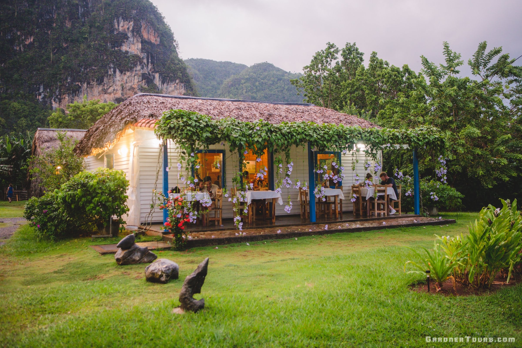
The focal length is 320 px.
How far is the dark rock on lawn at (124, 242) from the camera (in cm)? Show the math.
Edges: (119, 247), (133, 233)
Actual size ~ 33.3 cm
Size in pixels = sqrt((133 - 119)**2 + (247 - 233)**2) = 20 px
Depth = focal length * actual size / size in pixels = 320 * 33.3 / 20 = 532.8 cm
